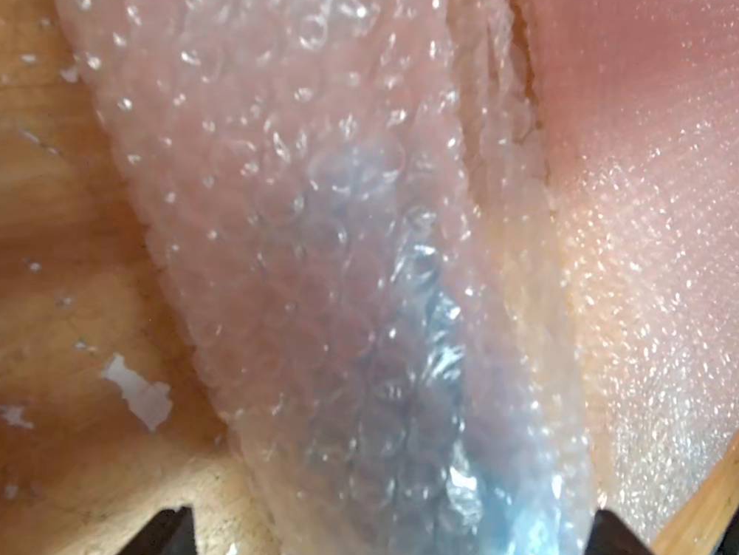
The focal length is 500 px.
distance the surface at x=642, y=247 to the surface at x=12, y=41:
10.5 in
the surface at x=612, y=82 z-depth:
9.5 in
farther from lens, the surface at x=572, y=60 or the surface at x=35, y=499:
the surface at x=572, y=60
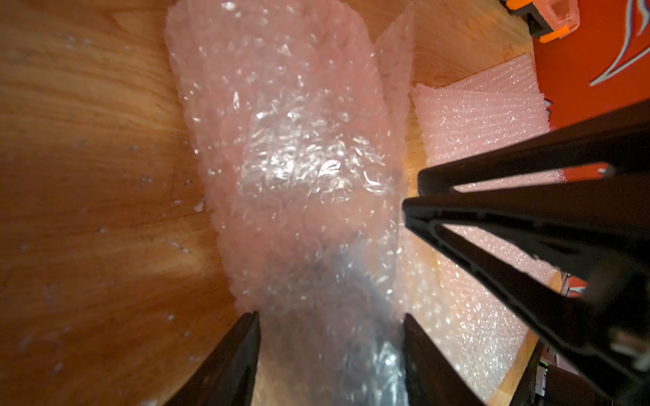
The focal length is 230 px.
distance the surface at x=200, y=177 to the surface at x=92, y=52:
2.0 in
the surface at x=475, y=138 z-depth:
9.9 in
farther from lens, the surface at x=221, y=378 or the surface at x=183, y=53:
the surface at x=183, y=53
